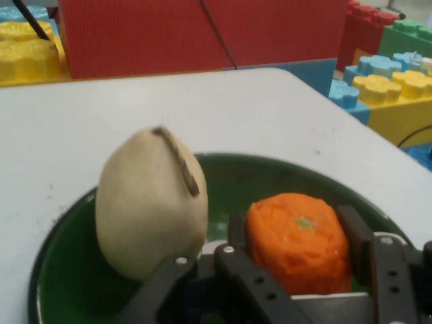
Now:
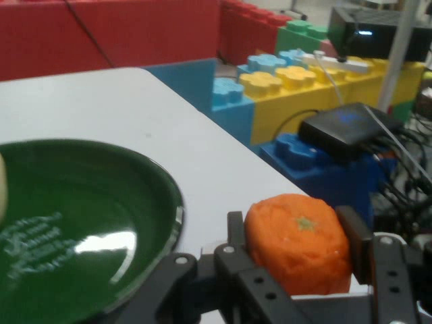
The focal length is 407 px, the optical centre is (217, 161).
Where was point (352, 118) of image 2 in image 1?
out of view
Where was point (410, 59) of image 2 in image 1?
out of view
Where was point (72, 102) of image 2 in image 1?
[223, 106]
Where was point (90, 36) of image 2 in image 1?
[215, 33]
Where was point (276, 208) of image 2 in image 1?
moved
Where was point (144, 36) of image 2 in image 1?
[269, 33]
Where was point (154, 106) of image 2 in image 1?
[311, 116]
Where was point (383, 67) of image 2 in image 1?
out of view
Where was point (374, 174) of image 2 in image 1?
out of view
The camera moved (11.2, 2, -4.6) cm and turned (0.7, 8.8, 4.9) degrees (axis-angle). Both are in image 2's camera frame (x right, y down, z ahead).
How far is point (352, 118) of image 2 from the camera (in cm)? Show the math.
Match in image 1: out of view, so can't triangulate
Depth ~ 94.1 cm
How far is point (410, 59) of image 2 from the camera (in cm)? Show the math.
Match in image 1: out of view, so can't triangulate
Depth ~ 157.7 cm
